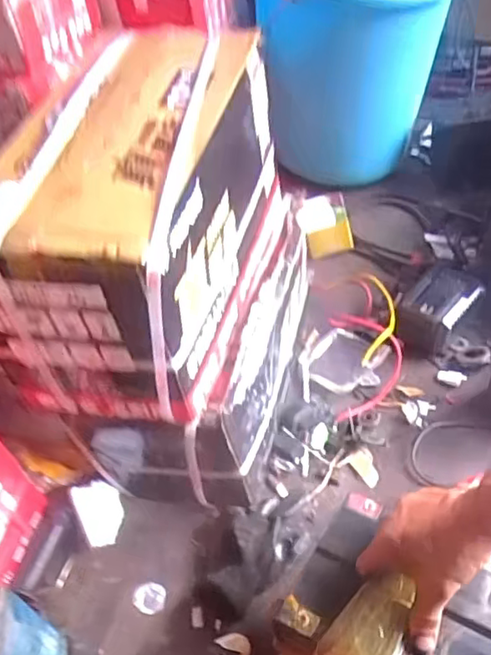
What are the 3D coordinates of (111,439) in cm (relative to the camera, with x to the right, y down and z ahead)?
(-14.8, 13.2, 69.1)

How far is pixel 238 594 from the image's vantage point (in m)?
0.648

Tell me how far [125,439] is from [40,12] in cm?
49.4

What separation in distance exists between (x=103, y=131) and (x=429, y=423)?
1.644ft

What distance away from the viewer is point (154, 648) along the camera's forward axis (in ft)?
2.073

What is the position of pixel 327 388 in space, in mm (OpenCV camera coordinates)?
(119, 95, 876)

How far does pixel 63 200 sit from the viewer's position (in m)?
0.565

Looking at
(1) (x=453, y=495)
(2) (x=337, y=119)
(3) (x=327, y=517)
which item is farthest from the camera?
(2) (x=337, y=119)

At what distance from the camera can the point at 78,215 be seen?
1.785ft

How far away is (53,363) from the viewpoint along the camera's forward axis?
23.93 inches

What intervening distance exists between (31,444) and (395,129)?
85.1 cm

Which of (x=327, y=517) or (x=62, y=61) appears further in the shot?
(x=62, y=61)

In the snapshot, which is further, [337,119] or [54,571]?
[337,119]

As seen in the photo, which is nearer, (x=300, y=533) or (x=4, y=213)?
(x=4, y=213)

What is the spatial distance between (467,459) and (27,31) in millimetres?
707

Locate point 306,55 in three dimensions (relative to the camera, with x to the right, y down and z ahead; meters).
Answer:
(0.105, -0.404, 1.109)

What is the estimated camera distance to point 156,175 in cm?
58.4

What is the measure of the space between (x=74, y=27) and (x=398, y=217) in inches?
21.64

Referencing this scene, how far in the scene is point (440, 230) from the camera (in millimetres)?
1047

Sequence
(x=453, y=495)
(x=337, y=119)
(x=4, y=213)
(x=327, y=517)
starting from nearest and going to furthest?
(x=453, y=495) → (x=4, y=213) → (x=327, y=517) → (x=337, y=119)

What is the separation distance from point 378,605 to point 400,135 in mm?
974

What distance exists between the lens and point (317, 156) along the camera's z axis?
131.6 cm

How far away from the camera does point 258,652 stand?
2.015 ft
